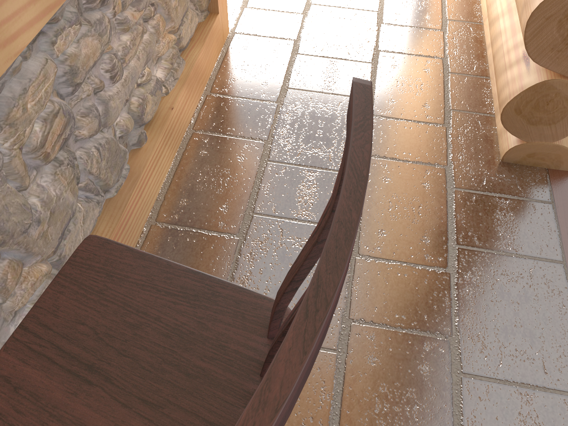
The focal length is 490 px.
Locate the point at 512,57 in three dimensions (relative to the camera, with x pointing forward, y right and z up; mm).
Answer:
(2086, 970, 660)

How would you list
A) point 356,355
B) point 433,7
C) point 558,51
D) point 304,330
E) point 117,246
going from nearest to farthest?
point 304,330
point 117,246
point 356,355
point 558,51
point 433,7

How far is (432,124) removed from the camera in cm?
236

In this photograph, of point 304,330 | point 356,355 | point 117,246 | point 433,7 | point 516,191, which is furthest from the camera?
point 433,7

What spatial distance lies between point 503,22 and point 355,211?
2.31 m

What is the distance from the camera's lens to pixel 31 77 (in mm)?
1214

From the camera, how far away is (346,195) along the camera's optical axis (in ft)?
1.21

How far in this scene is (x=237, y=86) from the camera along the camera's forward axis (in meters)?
2.50

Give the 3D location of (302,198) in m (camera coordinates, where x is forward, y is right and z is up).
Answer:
(2.07, 0.08, 0.06)

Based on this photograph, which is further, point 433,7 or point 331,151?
point 433,7

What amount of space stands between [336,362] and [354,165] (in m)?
1.37

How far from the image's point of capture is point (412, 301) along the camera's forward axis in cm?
178

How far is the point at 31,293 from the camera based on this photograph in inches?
53.4

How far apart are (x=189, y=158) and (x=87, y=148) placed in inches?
26.0

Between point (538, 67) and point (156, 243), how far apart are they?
5.41 feet

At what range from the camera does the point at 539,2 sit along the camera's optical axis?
1654 millimetres

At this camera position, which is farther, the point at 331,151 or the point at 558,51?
the point at 331,151

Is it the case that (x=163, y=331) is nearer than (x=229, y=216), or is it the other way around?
(x=163, y=331)

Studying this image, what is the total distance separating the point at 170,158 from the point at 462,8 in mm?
2073

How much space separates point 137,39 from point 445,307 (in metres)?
1.46

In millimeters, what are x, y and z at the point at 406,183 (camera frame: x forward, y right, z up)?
(2129, 529, 126)

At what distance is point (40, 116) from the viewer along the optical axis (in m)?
1.31

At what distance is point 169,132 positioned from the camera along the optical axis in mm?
2083
